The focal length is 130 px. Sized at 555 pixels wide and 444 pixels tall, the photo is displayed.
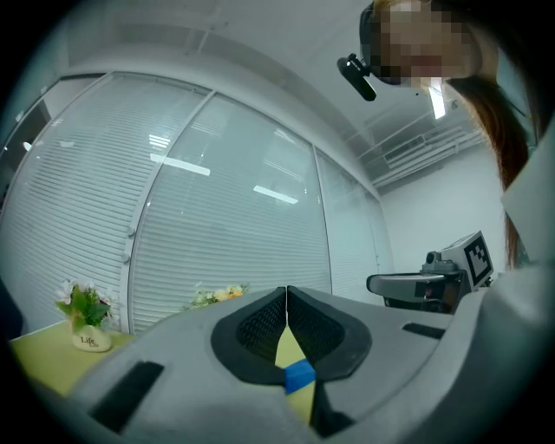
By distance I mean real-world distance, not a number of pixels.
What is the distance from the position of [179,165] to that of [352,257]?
4.644 feet

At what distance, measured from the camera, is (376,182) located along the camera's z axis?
2.37 meters

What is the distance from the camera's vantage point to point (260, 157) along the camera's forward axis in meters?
0.81

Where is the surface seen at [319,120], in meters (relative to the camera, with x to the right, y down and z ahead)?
(0.626, -1.663, 1.784)

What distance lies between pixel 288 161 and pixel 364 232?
1217mm

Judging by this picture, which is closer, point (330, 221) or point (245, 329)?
point (245, 329)

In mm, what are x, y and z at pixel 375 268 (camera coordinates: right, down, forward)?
(1193, 591, 1391)

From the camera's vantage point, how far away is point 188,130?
1.816ft

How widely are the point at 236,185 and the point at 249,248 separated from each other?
33.2 cm

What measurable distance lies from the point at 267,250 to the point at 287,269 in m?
0.16

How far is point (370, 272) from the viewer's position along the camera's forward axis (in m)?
1.26

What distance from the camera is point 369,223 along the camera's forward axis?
164.2cm

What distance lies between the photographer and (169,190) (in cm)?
44.9

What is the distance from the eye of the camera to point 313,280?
0.76 m

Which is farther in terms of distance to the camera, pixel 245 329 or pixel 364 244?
pixel 364 244

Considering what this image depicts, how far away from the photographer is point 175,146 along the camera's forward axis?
497 millimetres

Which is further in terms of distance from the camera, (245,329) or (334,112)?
(334,112)
